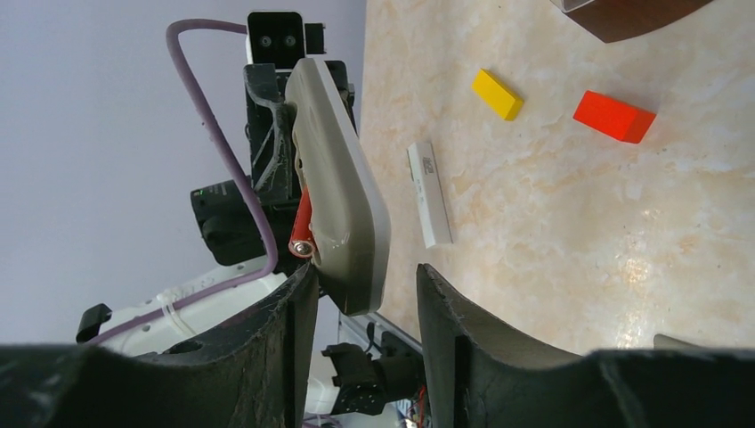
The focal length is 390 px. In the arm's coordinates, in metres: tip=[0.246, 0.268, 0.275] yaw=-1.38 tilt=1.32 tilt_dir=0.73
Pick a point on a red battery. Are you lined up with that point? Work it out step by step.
Red battery: at (303, 247)
Where the gripper would land, going straight down: (706, 265)
Error right in the picture ~ -0.002 m
Error up in the picture ~ 0.009 m
Picture right, in the arm's axes = (cos(yaw), sin(yaw)) = (cos(-1.38), sin(-1.38)) = (0.190, -0.982)
Picture up, in the arm's axes = (-sin(yaw), cos(yaw)) = (0.982, 0.190)
Move = error right * picture right + error up * picture up = -0.002 * (0.190, -0.982) + 0.009 * (0.982, 0.190) = (0.008, 0.004) m
Target = tip + move = (0.246, 0.268) + (0.008, 0.004) = (0.254, 0.272) m
Length of the move = sqrt(0.008**2 + 0.004**2) = 0.009 m
Lined up (within 0.02 m)? 0.009 < 0.02, so yes
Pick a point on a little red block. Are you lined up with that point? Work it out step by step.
Little red block: at (612, 116)
Where the gripper would land, going straight down: (706, 265)
Error right in the picture ~ -0.040 m
Error up in the picture ~ 0.117 m
Picture right, in the arm's axes = (cos(yaw), sin(yaw)) = (cos(-1.38), sin(-1.38)) = (0.190, -0.982)
Picture up, in the arm's axes = (-sin(yaw), cos(yaw)) = (0.982, 0.190)
Move = error right * picture right + error up * picture up = -0.040 * (0.190, -0.982) + 0.117 * (0.982, 0.190) = (0.107, 0.062) m
Target = tip + move = (0.246, 0.268) + (0.107, 0.062) = (0.353, 0.330) m
Length of the move = sqrt(0.107**2 + 0.062**2) = 0.124 m
Lined up (within 0.02 m)? 0.124 >= 0.02, so no
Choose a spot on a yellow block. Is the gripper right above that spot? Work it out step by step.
Yellow block: at (501, 98)
Where the gripper would land, going straight down: (706, 265)
Error right in the picture ~ -0.163 m
Error up in the picture ~ 0.179 m
Picture right, in the arm's axes = (cos(yaw), sin(yaw)) = (cos(-1.38), sin(-1.38)) = (0.190, -0.982)
Picture up, in the arm's axes = (-sin(yaw), cos(yaw)) = (0.982, 0.190)
Move = error right * picture right + error up * picture up = -0.163 * (0.190, -0.982) + 0.179 * (0.982, 0.190) = (0.145, 0.194) m
Target = tip + move = (0.246, 0.268) + (0.145, 0.194) = (0.391, 0.462) m
Length of the move = sqrt(0.145**2 + 0.194**2) = 0.242 m
Lined up (within 0.02 m)? 0.242 >= 0.02, so no
